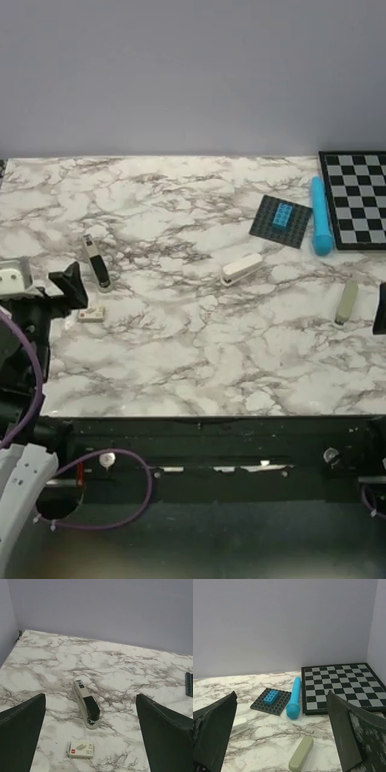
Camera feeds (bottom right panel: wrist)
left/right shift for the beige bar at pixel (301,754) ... right 4.0 centimetres
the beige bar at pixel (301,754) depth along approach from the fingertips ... 2.0 centimetres
